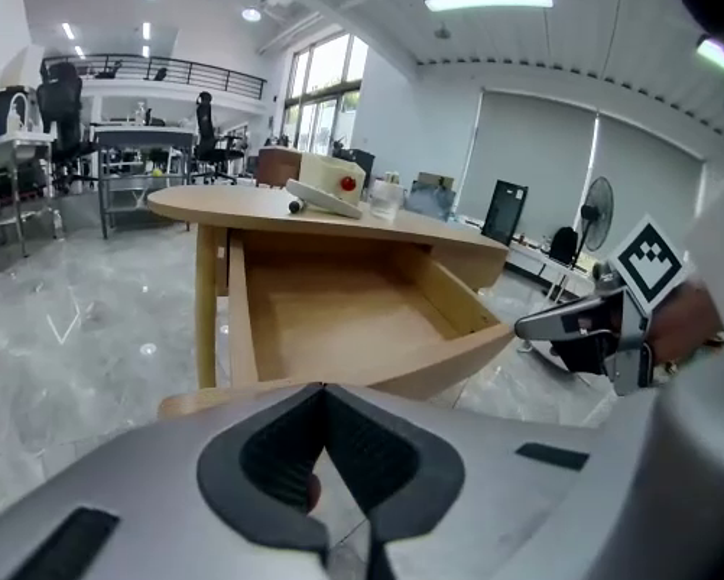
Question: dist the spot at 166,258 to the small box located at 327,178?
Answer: 114.2 centimetres

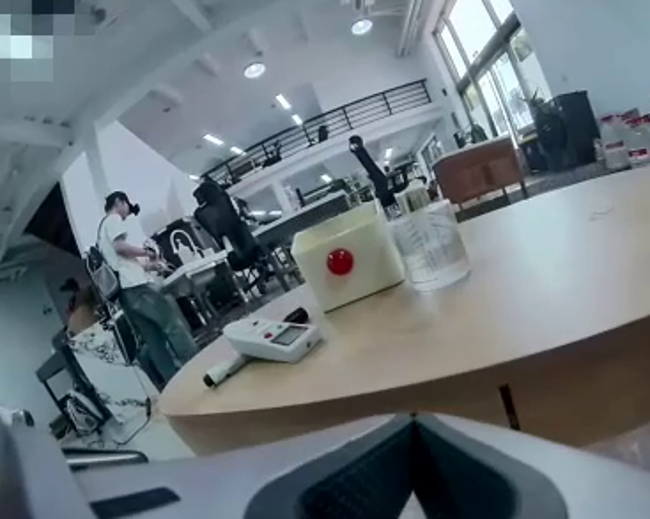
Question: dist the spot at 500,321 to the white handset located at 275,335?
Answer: 20.1 centimetres

